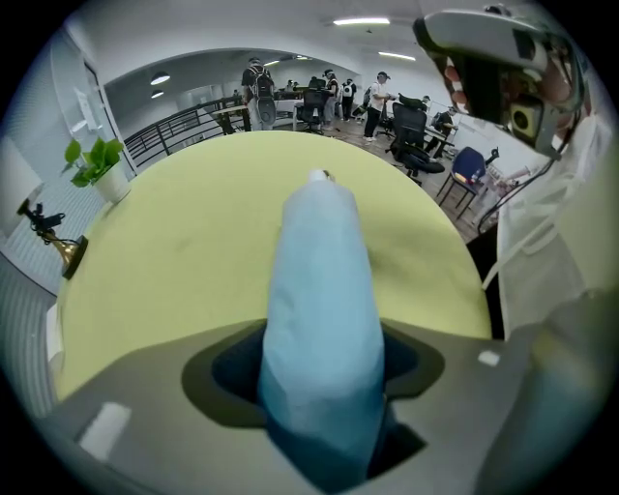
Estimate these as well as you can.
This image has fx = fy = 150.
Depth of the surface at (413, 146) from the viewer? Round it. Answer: Around 117 cm
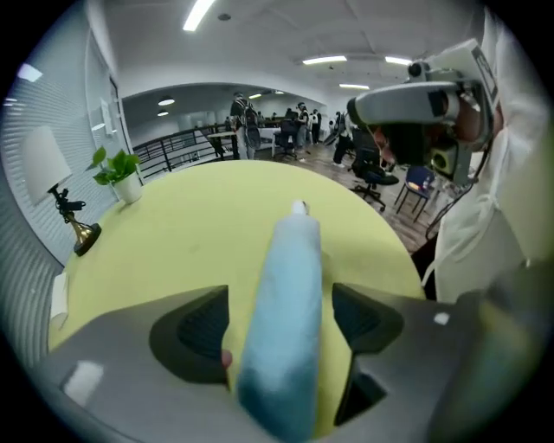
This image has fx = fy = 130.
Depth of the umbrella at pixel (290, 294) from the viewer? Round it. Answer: Around 11 cm
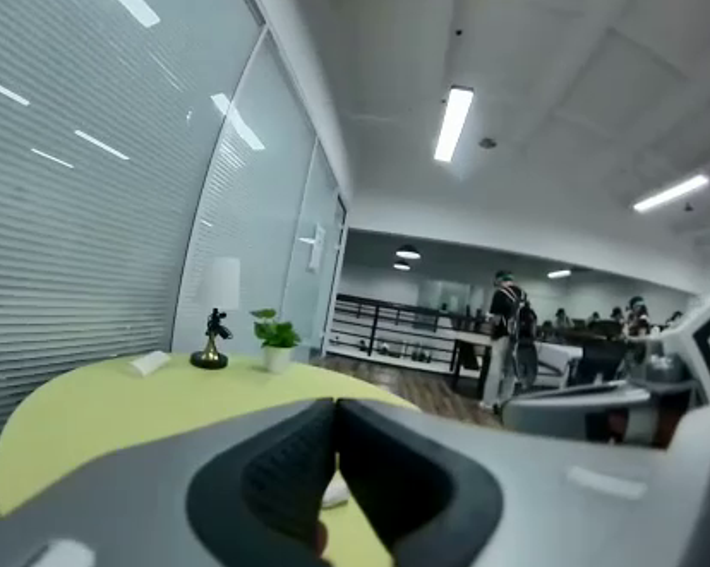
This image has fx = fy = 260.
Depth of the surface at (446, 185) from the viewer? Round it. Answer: Around 390 cm
